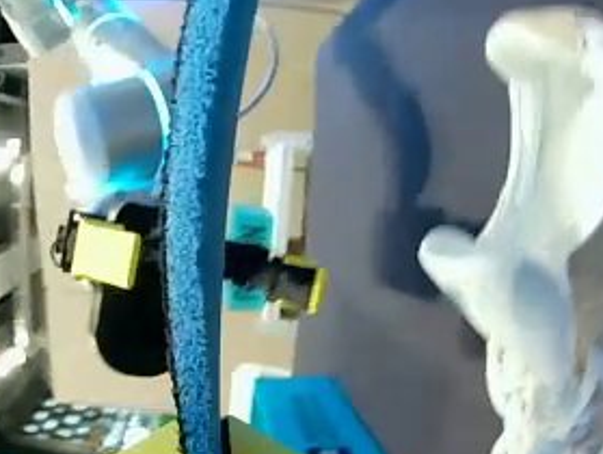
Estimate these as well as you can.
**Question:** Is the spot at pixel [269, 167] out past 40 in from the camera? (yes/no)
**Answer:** Yes.

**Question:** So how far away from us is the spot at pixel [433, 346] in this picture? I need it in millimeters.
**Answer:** Roughly 456 mm from the viewpoint.

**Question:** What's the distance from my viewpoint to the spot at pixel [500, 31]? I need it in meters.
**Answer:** 0.184 m, roughly.

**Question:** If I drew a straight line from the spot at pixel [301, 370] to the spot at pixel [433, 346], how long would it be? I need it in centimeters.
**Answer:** It's about 58.0 cm.

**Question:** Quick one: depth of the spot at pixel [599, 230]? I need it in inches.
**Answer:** It's 5.6 in away.

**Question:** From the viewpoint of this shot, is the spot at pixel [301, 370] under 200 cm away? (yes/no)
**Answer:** Yes.

